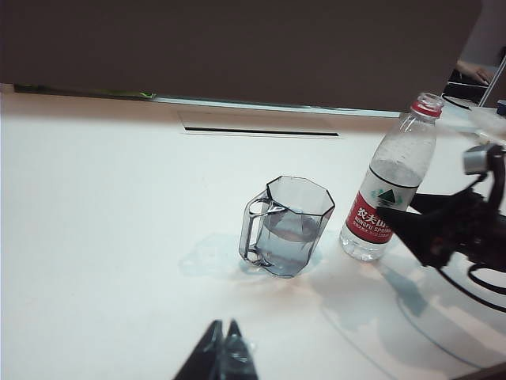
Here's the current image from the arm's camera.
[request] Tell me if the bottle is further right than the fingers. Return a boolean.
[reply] true
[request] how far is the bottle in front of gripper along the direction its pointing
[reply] 31.7 centimetres
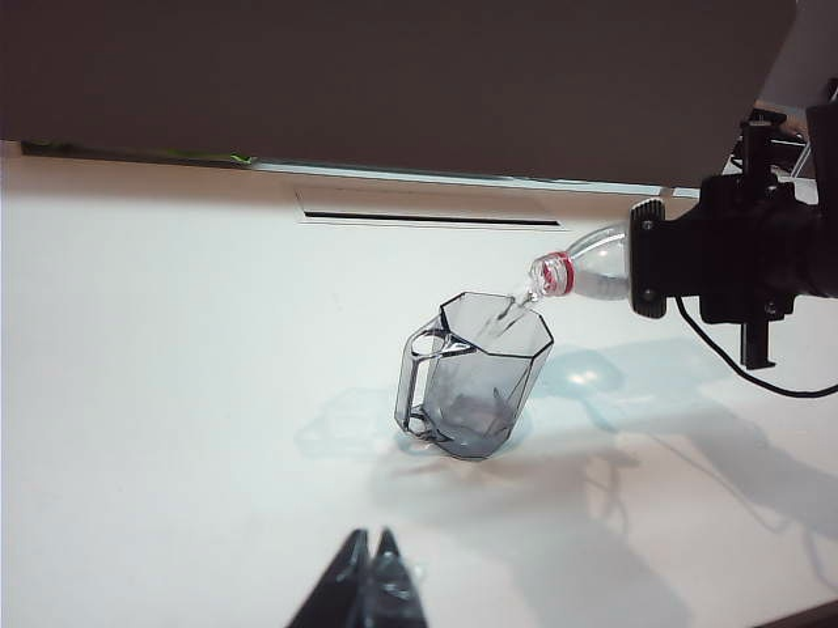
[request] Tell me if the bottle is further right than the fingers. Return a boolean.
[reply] true
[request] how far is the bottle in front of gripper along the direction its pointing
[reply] 33.7 centimetres
